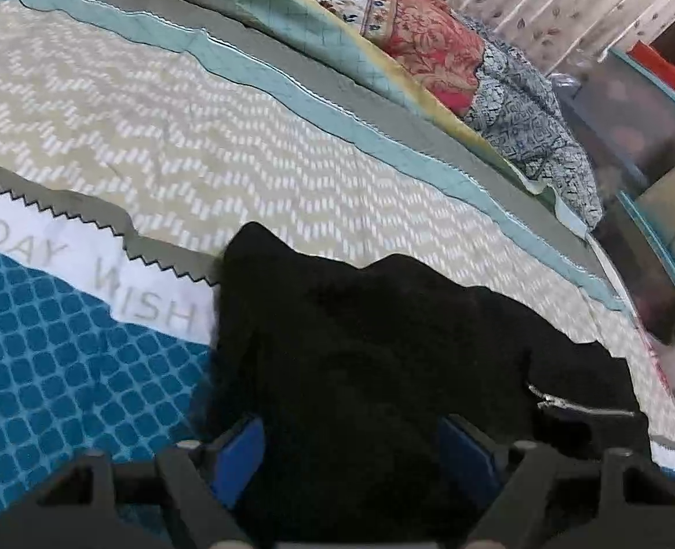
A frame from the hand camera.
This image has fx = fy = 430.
Weighing the bed at (207,157) against the point at (656,433) for camera distance, the nearer is the bed at (207,157).
The camera sees the point at (223,312) at a depth of 22cm.
In the real scene, the zip at (558,402) and the bed at (207,157) are separated by 35cm, point to point.
Along the camera's viewing axis, the zip at (558,402) is 32cm out.
In this image, the depth of the point at (497,102) is roughly 79cm.
From the camera's viewpoint, the closer of the point at (540,14) and the point at (241,189) is the point at (241,189).
